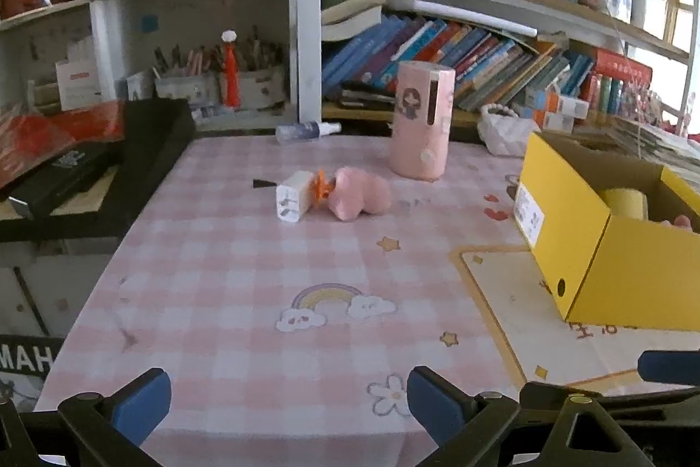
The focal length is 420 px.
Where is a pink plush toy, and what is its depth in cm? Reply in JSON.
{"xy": [358, 191], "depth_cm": 46.5}
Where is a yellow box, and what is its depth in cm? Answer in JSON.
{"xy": [610, 269], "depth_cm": 28.8}
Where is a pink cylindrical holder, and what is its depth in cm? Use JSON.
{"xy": [425, 86], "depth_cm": 49.5}
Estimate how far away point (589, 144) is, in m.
0.727
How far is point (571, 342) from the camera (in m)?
0.312
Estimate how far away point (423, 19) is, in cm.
67.6
